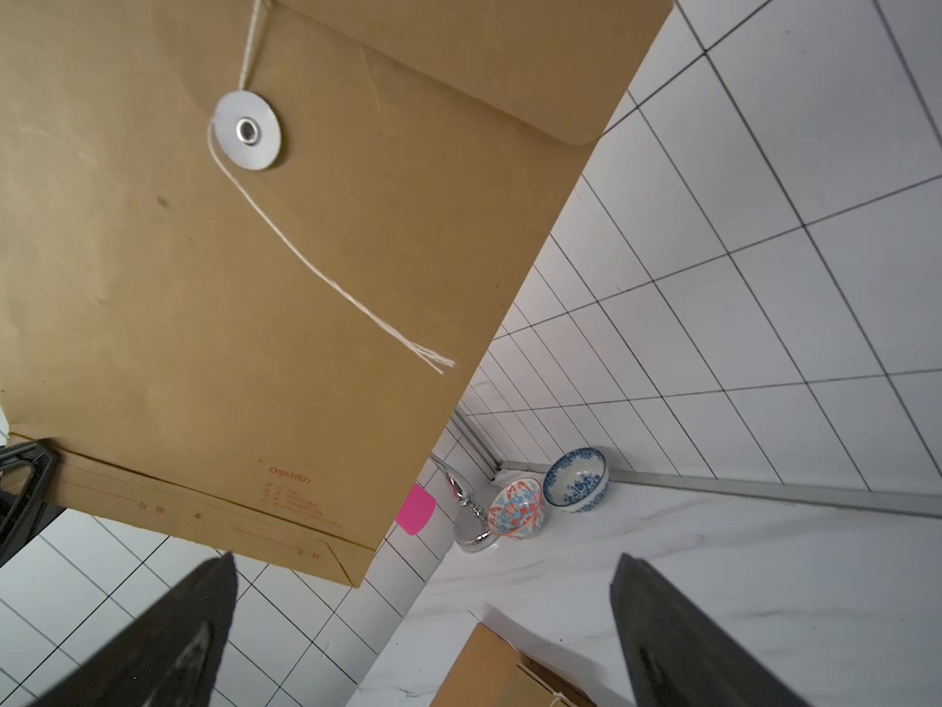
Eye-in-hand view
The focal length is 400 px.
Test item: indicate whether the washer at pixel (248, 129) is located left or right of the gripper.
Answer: left
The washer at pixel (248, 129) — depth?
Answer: 15.6 centimeters
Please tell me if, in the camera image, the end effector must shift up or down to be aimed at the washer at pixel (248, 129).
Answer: up
